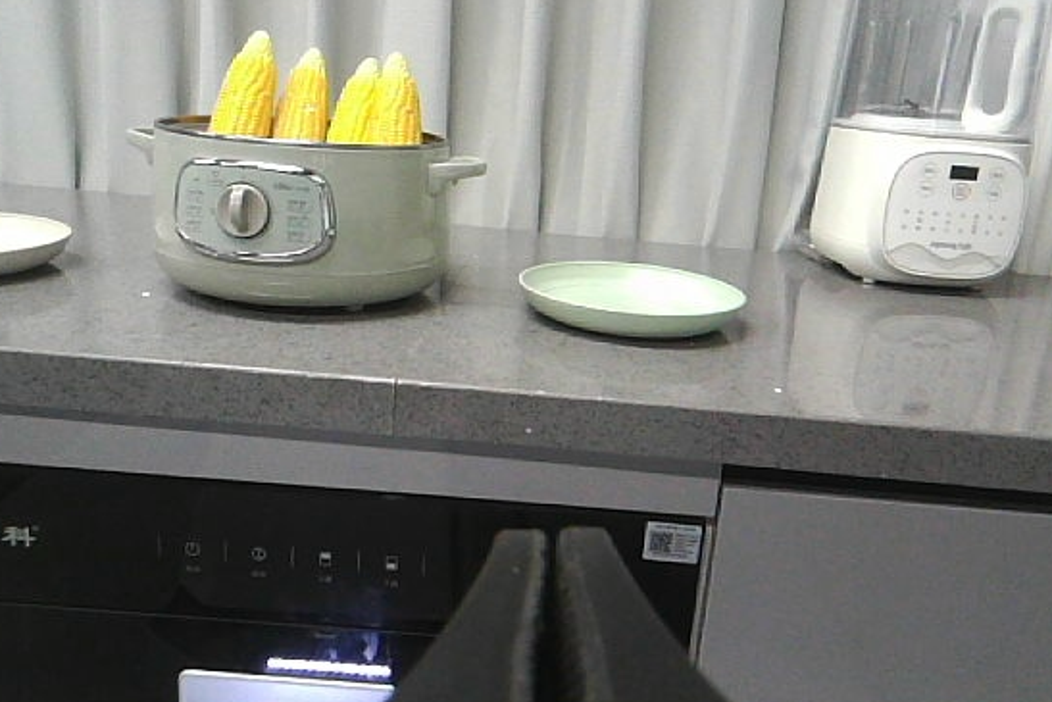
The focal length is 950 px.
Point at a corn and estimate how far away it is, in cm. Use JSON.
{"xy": [245, 99], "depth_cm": 83.2}
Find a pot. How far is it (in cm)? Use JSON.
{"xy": [262, 220], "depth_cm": 70.3}
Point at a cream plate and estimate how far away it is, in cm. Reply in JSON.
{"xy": [629, 297], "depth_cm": 88.1}
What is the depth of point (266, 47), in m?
0.864
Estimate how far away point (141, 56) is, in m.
1.191
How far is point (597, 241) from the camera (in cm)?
120.5
